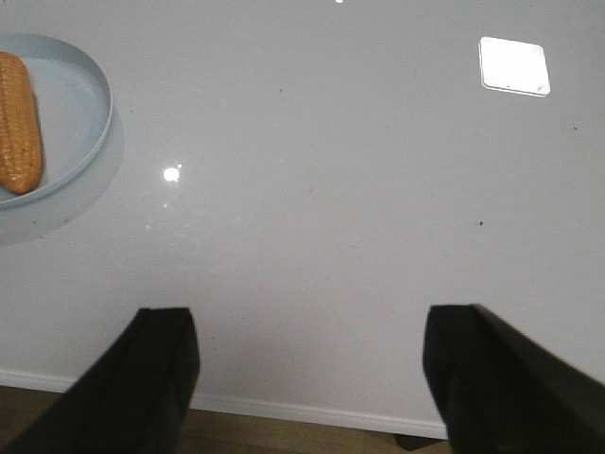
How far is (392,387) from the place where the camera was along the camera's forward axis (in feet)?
1.103

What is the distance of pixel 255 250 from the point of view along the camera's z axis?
0.375 meters

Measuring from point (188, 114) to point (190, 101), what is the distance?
0.052 feet

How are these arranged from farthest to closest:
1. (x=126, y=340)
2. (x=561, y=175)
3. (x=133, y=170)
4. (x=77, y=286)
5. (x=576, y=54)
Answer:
(x=576, y=54), (x=561, y=175), (x=133, y=170), (x=77, y=286), (x=126, y=340)

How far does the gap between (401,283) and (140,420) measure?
31.9cm

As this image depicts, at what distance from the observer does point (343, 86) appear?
467 millimetres

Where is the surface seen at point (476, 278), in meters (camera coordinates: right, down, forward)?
(0.145, 0.051, 0.383)

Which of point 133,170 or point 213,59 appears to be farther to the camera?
point 213,59

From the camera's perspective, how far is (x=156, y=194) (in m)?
0.391

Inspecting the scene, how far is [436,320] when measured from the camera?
10.3cm

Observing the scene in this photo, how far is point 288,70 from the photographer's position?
0.470m

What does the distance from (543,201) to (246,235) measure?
0.269m

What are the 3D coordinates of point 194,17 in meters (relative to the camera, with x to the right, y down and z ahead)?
(-0.110, -0.208, 0.492)

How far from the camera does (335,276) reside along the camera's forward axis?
0.371 meters

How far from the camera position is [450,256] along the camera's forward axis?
39.0 centimetres

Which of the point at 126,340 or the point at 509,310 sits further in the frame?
the point at 509,310

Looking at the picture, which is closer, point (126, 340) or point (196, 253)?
point (126, 340)

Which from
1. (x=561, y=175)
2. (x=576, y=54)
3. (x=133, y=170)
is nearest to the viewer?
(x=133, y=170)

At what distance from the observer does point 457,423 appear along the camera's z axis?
0.090 metres

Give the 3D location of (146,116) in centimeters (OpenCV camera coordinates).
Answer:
(-14.0, -9.1, 42.7)

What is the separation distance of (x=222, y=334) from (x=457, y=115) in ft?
1.007

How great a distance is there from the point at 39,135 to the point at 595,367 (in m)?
0.481

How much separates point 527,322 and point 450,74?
0.261 m
